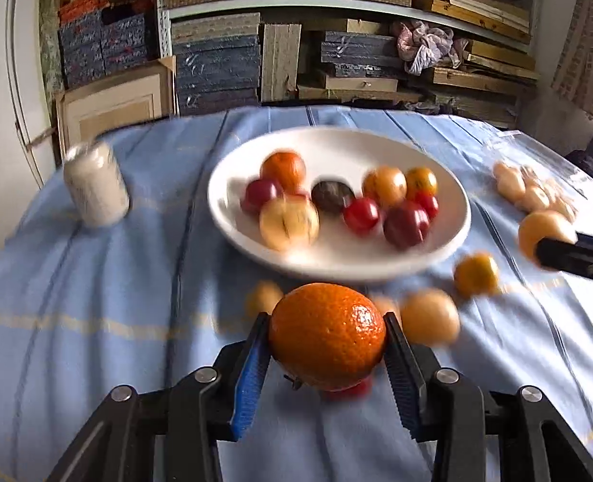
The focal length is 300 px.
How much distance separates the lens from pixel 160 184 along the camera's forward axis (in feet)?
1.124

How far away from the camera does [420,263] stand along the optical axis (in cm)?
19.3

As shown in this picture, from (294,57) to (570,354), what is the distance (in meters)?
1.389

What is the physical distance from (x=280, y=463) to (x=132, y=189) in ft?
1.093

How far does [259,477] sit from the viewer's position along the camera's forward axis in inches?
4.83

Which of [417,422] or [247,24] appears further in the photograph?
[247,24]

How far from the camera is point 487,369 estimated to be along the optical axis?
0.159m

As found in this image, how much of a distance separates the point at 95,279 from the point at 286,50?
126.5cm

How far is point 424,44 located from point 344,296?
54.87 inches

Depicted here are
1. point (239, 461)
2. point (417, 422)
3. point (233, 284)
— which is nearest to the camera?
point (417, 422)

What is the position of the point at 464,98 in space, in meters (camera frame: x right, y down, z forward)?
(0.823, -0.729, 1.178)

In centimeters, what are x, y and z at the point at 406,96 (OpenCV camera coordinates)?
(52.3, -71.6, 124.9)

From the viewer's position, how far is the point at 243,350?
9.0cm

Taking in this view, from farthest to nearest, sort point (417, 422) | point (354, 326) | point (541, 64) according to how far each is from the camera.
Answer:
point (541, 64) → point (354, 326) → point (417, 422)

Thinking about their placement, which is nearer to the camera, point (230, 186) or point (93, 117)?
point (230, 186)

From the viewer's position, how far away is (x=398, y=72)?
3.862 feet

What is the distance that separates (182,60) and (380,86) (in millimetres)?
926

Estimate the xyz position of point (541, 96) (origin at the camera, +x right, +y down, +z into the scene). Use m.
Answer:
(1.328, -0.827, 1.051)

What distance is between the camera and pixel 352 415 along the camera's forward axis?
0.151 meters

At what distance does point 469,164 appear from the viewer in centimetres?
39.1

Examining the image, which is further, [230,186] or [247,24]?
[247,24]

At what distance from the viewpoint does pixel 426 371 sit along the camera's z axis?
0.242ft

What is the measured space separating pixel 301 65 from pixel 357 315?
144.3 centimetres
